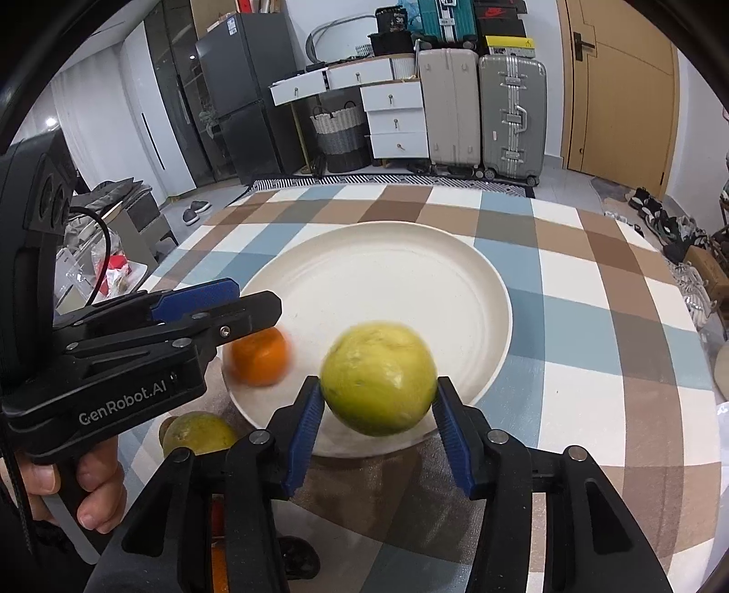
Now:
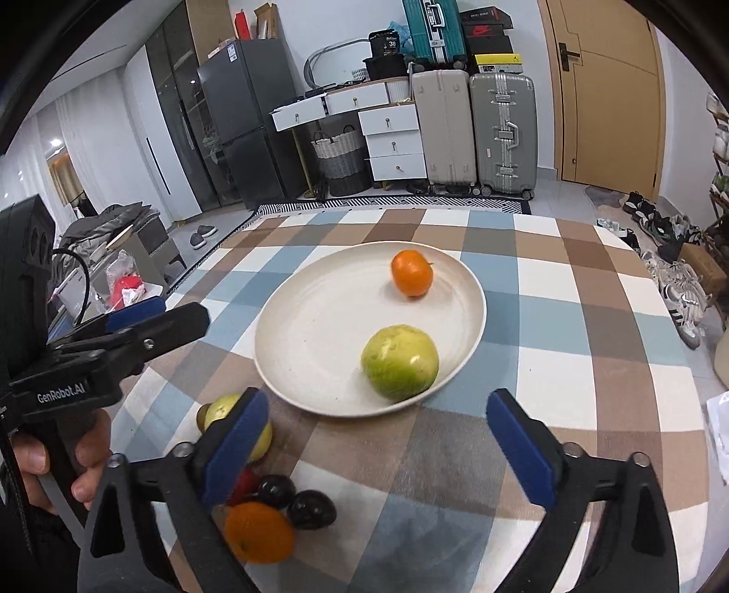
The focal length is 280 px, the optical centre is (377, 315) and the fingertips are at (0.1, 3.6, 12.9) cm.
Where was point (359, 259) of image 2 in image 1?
[356, 240]
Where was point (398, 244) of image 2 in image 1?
[401, 225]
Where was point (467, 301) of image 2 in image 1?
[486, 298]
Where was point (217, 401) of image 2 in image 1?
[176, 423]
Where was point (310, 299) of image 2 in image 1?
[297, 286]
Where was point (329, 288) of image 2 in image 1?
[320, 273]
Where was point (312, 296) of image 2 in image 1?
[299, 283]
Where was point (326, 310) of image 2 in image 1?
[313, 301]
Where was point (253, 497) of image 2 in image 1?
[223, 540]
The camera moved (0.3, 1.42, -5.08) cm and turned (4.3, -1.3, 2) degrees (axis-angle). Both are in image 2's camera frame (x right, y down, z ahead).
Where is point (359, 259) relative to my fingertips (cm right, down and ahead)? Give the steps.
Match in image 1: (356, 240)
Lens distortion: small
Without the rotation = (356, 240) rotated by (-4.3, 1.3, -2) degrees = (360, 263)
Parallax in y = 263 - 259 = 4 px, too small to triangulate
Depth by eye ≈ 33.4 cm
Right of the camera = (x - centre x) × depth / focal length = (359 - 377) × 33.4 / 280 = -2.1 cm
Down from the camera = (y - centre y) × depth / focal length = (259 - 315) × 33.4 / 280 = -6.7 cm
Offset = (right, down, depth) - fingertips = (-2.1, -6.7, 33.4) - (0.1, 3.6, 12.9) = (-2.2, -10.3, 20.5) cm
Between the fingers? no
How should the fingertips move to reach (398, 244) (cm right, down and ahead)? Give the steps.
Match in image 1: (401, 225)
Lens distortion: small
Without the rotation = (401, 225) rotated by (-4.3, 1.3, -2) degrees = (404, 247)
Parallax in x = 404 - 398 = 6 px, too small to triangulate
Depth by eye ≈ 32.0 cm
Right of the camera ≈ 2.4 cm
Down from the camera ≈ -8.3 cm
Offset = (right, down, depth) - fingertips = (2.4, -8.3, 32.0) - (0.1, 3.6, 12.9) = (2.3, -11.9, 19.1) cm
Between the fingers? no
